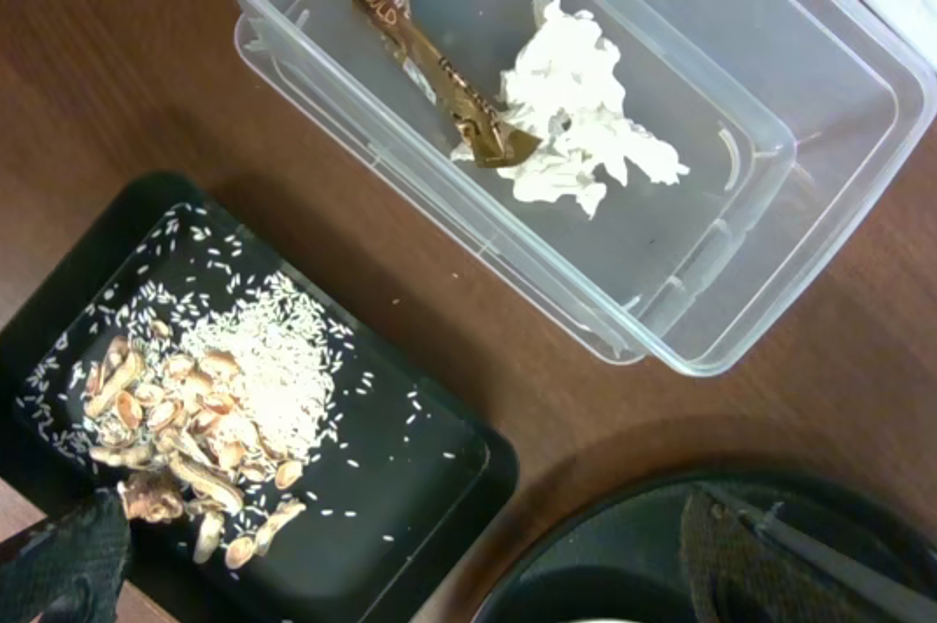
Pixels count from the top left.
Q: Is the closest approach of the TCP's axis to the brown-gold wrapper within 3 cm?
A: No.
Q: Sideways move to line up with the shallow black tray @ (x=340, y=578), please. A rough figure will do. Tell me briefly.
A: Approximately 4 cm to the left.
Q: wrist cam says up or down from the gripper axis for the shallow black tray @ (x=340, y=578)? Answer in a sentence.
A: Head down to aim at the shallow black tray @ (x=340, y=578).
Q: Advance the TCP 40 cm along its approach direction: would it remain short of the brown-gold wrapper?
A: No.
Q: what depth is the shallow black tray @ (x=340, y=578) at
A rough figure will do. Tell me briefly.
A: Estimated at 34 cm.
